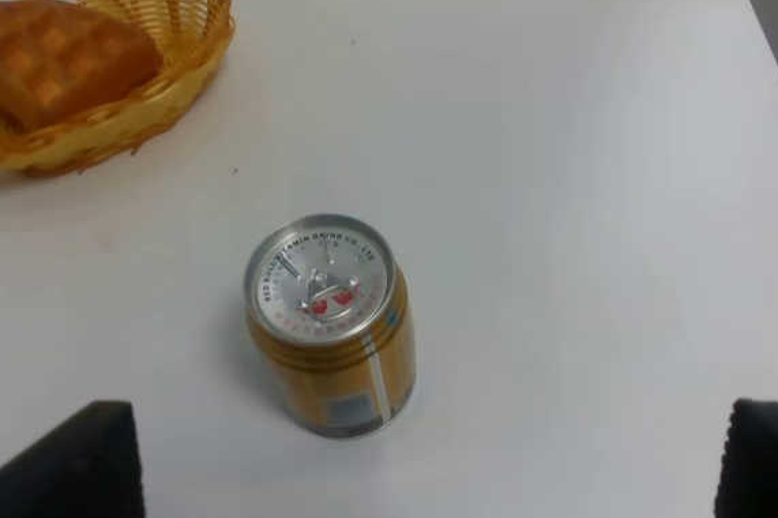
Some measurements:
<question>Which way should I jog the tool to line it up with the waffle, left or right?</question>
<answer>left</answer>
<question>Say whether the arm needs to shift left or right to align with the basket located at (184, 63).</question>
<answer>left</answer>
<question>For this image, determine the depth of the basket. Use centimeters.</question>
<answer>approximately 45.1 centimetres</answer>
